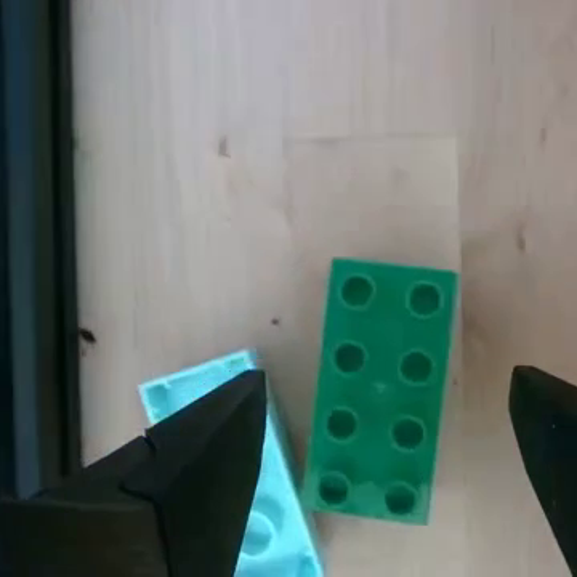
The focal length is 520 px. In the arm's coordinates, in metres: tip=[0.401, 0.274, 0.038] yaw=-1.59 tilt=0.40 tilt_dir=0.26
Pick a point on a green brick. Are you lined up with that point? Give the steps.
Green brick: pixel (380, 390)
Going straight down, the gripper lands at: (386, 378)
Gap right in the image ≈ -0.001 m
Gap up in the image ≈ -0.003 m
Image right, in the arm's axes = (cos(yaw), sin(yaw)) = (cos(-1.59), sin(-1.59)) = (-0.019, -1.000)
Image up, in the arm's axes = (-sin(yaw), cos(yaw)) = (1.000, -0.019)
Move = gap right × image right + gap up × image up = -0.001 × (-0.019, -1.000) + (-0.003) × (1.000, -0.019) = (-0.003, 0.001) m
New position = tip + move = (0.401, 0.274) + (-0.003, 0.001) = (0.398, 0.275) m
Length of the move = √((-0.003)² + 0.001²) = 0.003 m
Lined up (within 0.02 m)? 0.003 < 0.02, so yes
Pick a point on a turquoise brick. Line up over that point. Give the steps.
Turquoise brick: pixel (278, 510)
Going straight down, the gripper lands at: (386, 378)
Gap right in the image ≈ -0.028 m
Gap up in the image ≈ -0.037 m
Image right, in the arm's axes = (cos(yaw), sin(yaw)) = (cos(-1.59), sin(-1.59)) = (-0.019, -1.000)
Image up, in the arm's axes = (-sin(yaw), cos(yaw)) = (1.000, -0.019)
Move = gap right × image right + gap up × image up = -0.028 × (-0.019, -1.000) + (-0.037) × (1.000, -0.019) = (-0.036, 0.029) m
New position = tip + move = (0.401, 0.274) + (-0.036, 0.029) = (0.365, 0.303) m
Length of the move = √((-0.036)² + 0.029²) = 0.046 m
Lined up already (within 0.02 m)? 0.046 ≥ 0.02, so no
